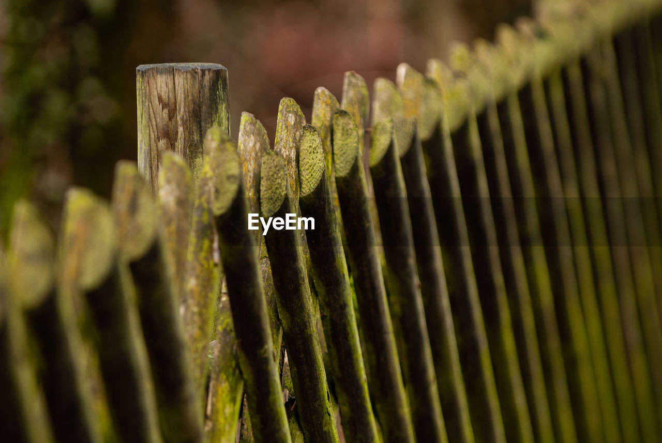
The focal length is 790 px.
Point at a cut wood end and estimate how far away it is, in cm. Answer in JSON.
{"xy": [30, 255], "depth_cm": 60.6}
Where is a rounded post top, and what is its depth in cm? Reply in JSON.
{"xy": [182, 66], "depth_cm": 88.0}
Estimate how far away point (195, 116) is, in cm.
89.5
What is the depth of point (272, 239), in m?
0.822
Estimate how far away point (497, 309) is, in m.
1.164
